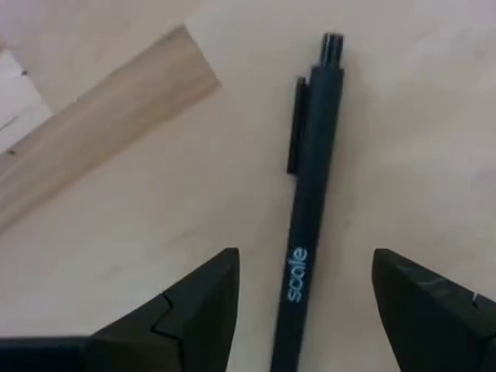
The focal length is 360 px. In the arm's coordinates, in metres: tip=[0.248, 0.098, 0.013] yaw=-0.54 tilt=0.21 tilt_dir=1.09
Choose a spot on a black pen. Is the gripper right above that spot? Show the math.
Black pen: pixel (299, 209)
Going straight down, the gripper lands at: (306, 257)
Offset right in the image ≈ -0.002 m
Offset up in the image ≈ 0.015 m
Image right, in the arm's axes = (cos(yaw), sin(yaw)) = (cos(-0.54), sin(-0.54)) = (0.858, -0.514)
Image up, in the arm's axes = (-sin(yaw), cos(yaw)) = (0.514, 0.858)
Move = offset right × image right + offset up × image up = -0.002 × (0.858, -0.514) + 0.015 × (0.514, 0.858) = (0.006, 0.014) m
Target = tip + move = (0.248, 0.098) + (0.006, 0.014) = (0.254, 0.112) m
Distance to move = √(0.006² + 0.014²) = 0.015 m
Lined up (within 0.02 m)? 0.015 < 0.02, so yes
